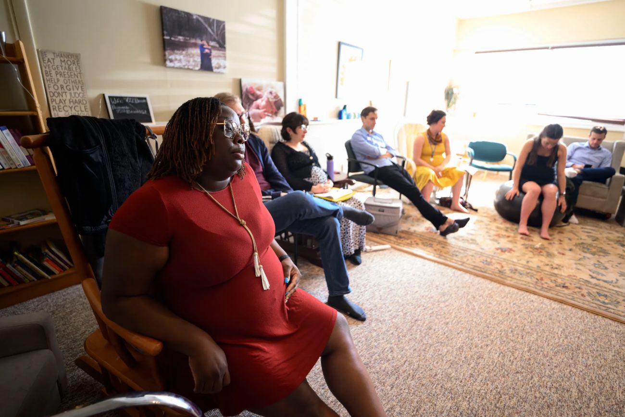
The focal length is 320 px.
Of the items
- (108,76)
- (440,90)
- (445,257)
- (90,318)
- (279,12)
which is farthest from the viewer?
(440,90)

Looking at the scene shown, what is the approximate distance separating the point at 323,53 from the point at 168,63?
199cm

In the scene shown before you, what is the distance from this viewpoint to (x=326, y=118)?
4191 millimetres

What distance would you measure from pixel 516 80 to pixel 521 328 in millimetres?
5533

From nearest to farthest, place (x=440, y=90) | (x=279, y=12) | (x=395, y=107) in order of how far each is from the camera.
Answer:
(x=279, y=12) < (x=395, y=107) < (x=440, y=90)

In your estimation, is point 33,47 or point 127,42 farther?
point 127,42

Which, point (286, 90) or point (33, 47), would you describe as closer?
point (33, 47)

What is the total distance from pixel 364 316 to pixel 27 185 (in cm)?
231

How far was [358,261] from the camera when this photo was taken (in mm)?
2539

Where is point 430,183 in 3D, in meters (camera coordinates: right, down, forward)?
(1.36, -0.29, 3.70)

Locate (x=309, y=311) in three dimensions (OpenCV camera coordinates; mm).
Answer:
(-8, 328, 1025)

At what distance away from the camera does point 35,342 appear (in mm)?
1182

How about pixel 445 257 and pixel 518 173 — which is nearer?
pixel 445 257

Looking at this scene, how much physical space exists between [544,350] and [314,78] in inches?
133

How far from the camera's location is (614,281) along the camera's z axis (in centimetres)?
242

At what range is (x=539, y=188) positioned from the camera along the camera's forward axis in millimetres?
3193

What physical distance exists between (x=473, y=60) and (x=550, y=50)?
1207 mm

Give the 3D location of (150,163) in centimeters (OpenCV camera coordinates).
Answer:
(-69, -19, 138)

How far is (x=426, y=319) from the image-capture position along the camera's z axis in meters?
1.91

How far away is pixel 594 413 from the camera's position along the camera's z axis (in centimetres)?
137

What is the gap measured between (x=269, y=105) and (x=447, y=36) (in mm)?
4468

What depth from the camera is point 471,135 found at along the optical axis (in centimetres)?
630

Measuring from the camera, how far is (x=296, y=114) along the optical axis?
8.42 ft
